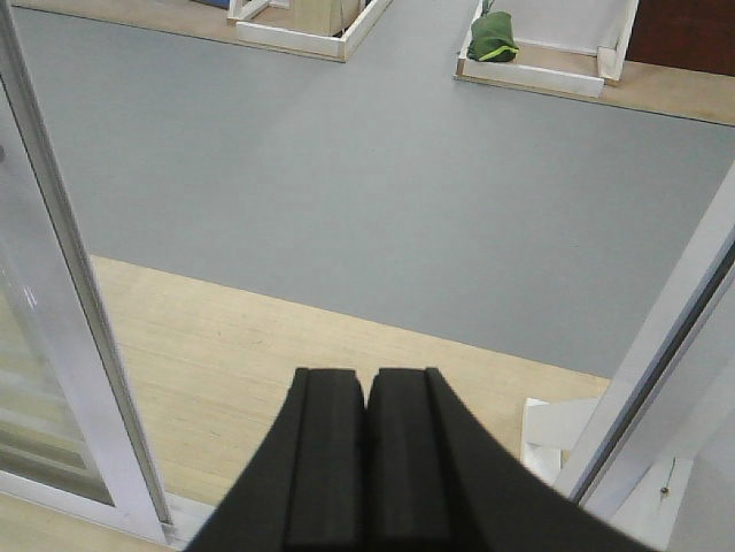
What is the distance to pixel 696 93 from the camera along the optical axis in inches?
103.35

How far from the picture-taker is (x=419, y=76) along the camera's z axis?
254.7 cm

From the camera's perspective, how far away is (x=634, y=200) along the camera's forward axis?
1928 mm

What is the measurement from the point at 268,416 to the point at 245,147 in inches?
43.89

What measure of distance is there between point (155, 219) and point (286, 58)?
126.1cm

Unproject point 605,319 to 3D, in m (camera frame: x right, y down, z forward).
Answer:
(0.625, 0.159, 1.479)

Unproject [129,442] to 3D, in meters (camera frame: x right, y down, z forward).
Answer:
(-0.313, 0.247, 0.768)

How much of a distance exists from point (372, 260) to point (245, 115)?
938 millimetres

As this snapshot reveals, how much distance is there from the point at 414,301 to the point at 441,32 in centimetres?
199.5

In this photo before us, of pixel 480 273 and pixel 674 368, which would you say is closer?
pixel 674 368

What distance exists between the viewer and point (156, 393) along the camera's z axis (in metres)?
1.19

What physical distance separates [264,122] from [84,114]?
0.66 meters

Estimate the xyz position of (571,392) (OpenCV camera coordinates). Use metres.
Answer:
(0.457, 0.298, 1.261)

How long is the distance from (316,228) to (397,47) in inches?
58.54

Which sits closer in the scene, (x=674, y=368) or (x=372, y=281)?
(x=674, y=368)

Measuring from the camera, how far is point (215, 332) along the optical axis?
1.32 m

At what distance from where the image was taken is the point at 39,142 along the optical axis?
49.2 cm

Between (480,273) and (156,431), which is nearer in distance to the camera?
(156,431)

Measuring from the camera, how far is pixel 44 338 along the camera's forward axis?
0.65m

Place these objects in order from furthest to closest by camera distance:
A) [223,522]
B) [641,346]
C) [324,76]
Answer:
[324,76] > [641,346] > [223,522]

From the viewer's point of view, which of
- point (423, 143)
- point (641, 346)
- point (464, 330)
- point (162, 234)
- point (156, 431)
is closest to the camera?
point (641, 346)

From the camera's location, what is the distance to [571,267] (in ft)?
5.35

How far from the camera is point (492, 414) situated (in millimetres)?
1200
